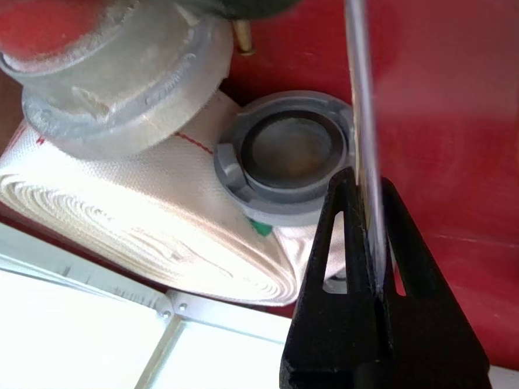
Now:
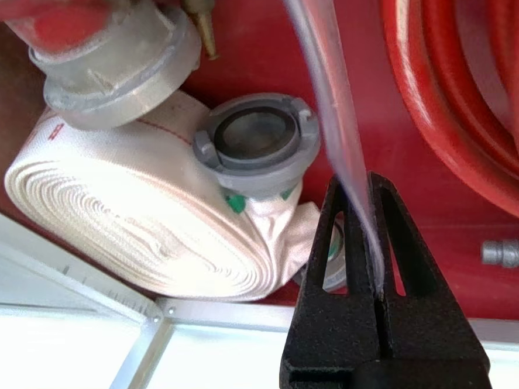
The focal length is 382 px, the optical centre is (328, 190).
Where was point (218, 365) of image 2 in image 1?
[228, 371]
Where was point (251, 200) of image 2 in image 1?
[280, 227]
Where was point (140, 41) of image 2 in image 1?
[148, 47]
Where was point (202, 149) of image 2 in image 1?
[225, 169]
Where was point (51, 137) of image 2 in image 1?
[39, 141]
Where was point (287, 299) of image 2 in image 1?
hidden
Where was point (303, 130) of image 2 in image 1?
[350, 148]
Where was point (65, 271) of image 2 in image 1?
[65, 272]
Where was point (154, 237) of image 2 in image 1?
[165, 246]
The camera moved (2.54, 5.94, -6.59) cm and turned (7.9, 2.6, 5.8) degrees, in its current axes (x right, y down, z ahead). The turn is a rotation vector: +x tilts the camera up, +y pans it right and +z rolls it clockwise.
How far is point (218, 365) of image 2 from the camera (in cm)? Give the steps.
Same point in image 1: (228, 371)
Lens distortion: small
Corrected for the turn = (228, 371) rotated by (-7.9, -2.6, -5.8) degrees = (224, 455)
Shift in y = 455 − 365 = 90 px
Pixels from centre = 455 − 190 = 265 px
Depth = (focal length × move down − pixels from centre × move ahead) ÷ shift = (382 × 5.94 − 265 × (-6.59)) ÷ 90 = (2269.08 − (-1746.35)) ÷ 90 = 4015.43 ÷ 90 = 44.6 cm
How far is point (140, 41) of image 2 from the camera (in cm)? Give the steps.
Same point in image 1: (148, 47)
Lens distortion: small
Corrected for the turn = (148, 47) rotated by (-7.9, -2.6, -5.8) degrees = (123, 121)
Shift in y = 121 − 41 = 80 px
Pixels from centre = 121 − 190 = -69 px
Depth = (focal length × move down − pixels from centre × move ahead) ÷ shift = (382 × 5.94 − (-69) × (-6.59)) ÷ 80 = (2269.08 − 454.71) ÷ 80 = 1814.37 ÷ 80 = 22.7 cm
